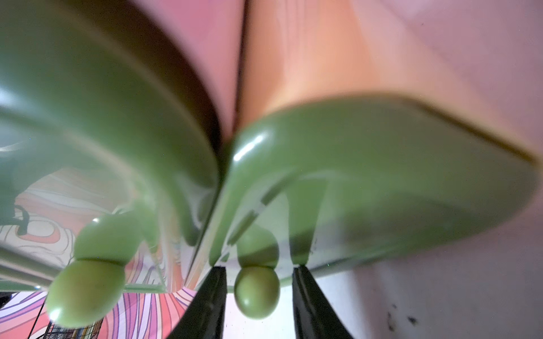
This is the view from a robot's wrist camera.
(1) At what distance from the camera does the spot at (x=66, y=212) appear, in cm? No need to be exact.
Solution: Around 7 cm
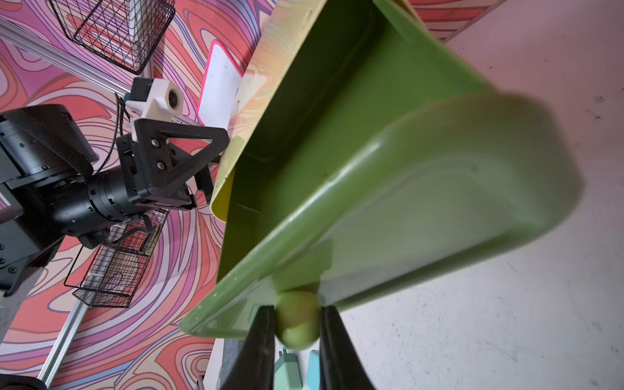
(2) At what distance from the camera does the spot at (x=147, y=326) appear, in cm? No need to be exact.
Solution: Around 64 cm
